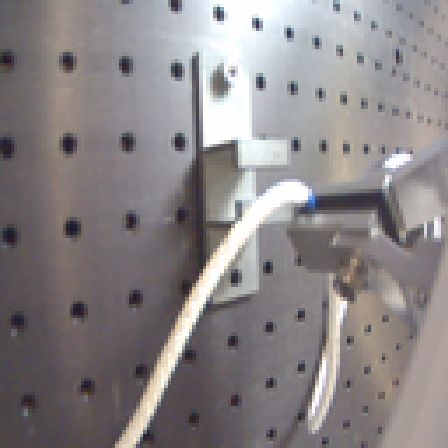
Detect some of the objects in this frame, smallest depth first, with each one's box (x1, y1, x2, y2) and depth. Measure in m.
1. metal pegboard: [0, 0, 448, 448]; 0.138 m
2. silver metal bracket: [196, 52, 290, 304]; 0.160 m

